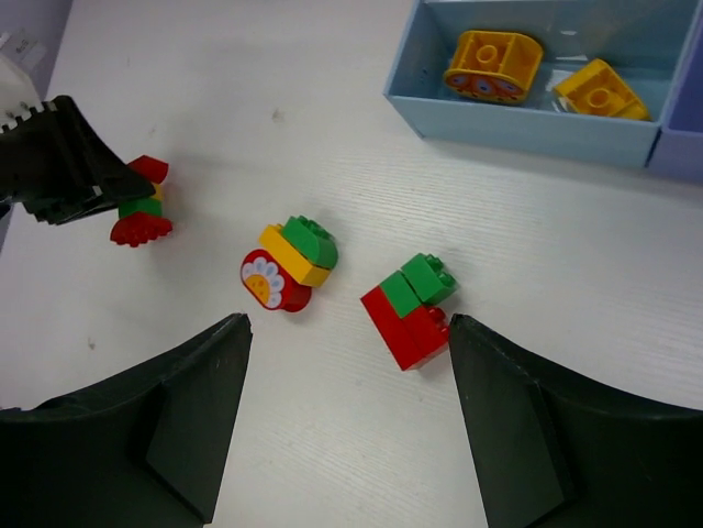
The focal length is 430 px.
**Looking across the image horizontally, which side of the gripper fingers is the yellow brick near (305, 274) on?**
left

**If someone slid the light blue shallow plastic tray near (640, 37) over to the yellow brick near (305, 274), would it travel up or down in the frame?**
down

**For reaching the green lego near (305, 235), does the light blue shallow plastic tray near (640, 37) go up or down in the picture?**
down

